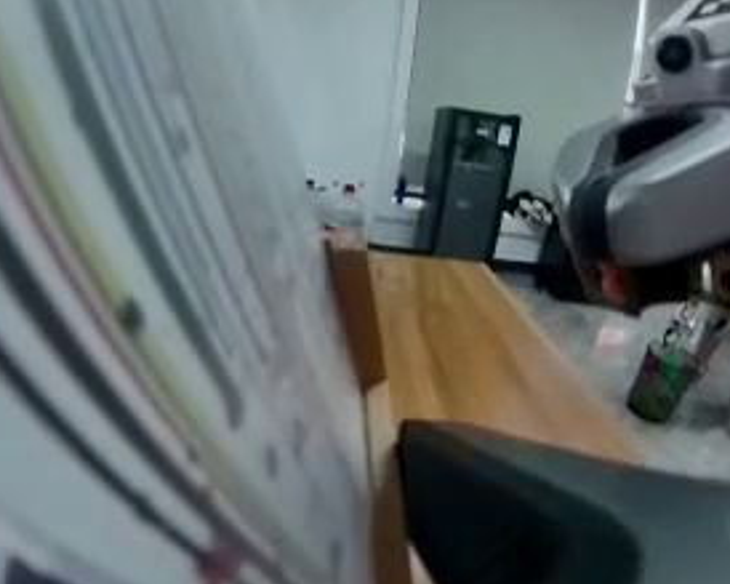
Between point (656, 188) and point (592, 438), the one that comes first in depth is point (656, 188).
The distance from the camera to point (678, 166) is 10 centimeters.
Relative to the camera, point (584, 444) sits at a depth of 29 centimeters.
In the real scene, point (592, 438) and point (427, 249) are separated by 225 centimeters, point to point.
